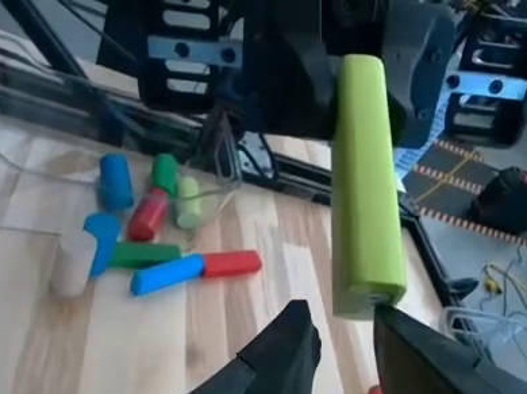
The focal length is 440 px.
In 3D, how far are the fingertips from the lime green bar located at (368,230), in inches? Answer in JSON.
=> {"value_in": 0.9}
